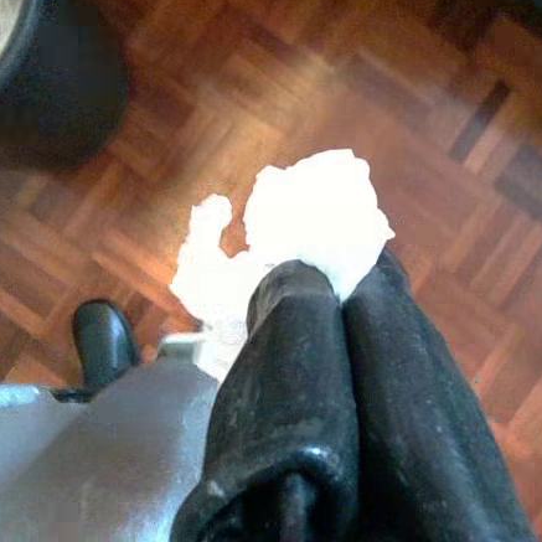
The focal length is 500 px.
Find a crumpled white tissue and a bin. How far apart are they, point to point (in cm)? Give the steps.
Crumpled white tissue: pixel (290, 231), depth ≈ 9.2 cm
Bin: pixel (8, 65), depth ≈ 35.9 cm
Difference across the image ≈ 25.0 cm
Depth difference = 35.9 − 9.2 = 26.7 cm
Straight-line distance = √(difference across the image² + depth difference²) = √(25.0² + 26.7²) = 36.6 cm
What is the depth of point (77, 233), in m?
0.634
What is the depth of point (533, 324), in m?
0.663
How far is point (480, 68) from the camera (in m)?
0.655
